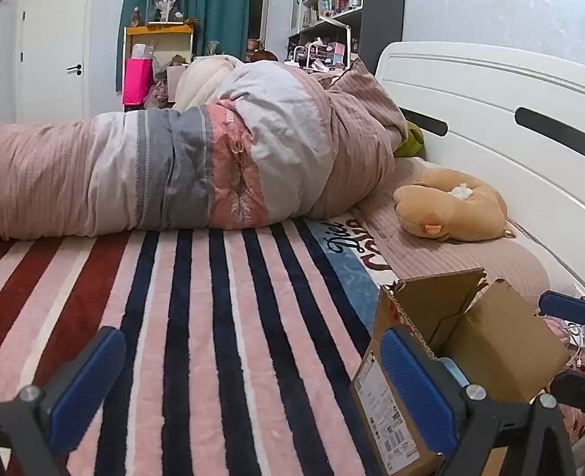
(1) How far off is pixel (286, 96) from whoever took this picture?
Solution: Depth: 56.6 centimeters.
(2) Can you tell how far pixel (433, 290) is from the camera?
Solution: 28.9 centimeters.
(3) quick q: pixel (496, 189) farther from cam than pixel (297, 258)? True or false?
Solution: true
(4) Pixel (472, 30) and pixel (286, 96): distance?
Solution: Estimated: 100.2 centimeters.
(5) Where along the depth axis is pixel (182, 58), counting from the camera?
Solution: Estimated at 228.0 centimeters.
(6) If you stretched a string from pixel (471, 184) straight to pixel (297, 258), how long would it be?
Solution: 50.5 centimeters or so.
